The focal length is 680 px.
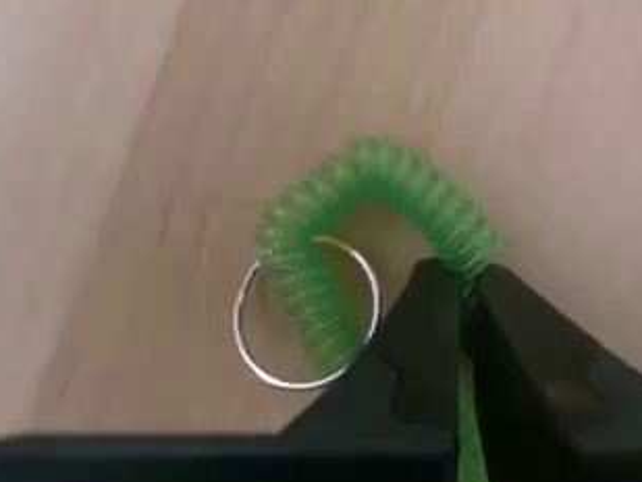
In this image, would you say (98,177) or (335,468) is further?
(98,177)

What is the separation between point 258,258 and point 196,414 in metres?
0.027

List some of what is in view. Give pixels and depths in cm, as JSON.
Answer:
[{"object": "light green spring keychain", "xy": [377, 165], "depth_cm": 10.3}]

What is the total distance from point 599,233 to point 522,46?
0.031 meters

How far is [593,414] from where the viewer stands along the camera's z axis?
61 mm

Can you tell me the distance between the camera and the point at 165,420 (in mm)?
113

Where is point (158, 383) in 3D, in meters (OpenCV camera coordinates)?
(-0.025, 0.022, 0.113)

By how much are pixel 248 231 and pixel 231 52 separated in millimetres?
29

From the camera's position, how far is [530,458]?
2.68 inches

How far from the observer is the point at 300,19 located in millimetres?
106

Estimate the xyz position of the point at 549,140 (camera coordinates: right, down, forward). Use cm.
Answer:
(3.6, -1.6, 10.2)

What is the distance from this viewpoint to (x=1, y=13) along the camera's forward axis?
0.371ft

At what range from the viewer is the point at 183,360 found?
112 millimetres

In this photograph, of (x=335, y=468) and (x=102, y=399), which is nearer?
(x=335, y=468)

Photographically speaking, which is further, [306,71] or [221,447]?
[306,71]

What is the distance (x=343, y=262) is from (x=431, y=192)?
1.8 centimetres

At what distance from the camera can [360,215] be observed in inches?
4.24

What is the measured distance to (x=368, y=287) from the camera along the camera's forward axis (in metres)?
0.108
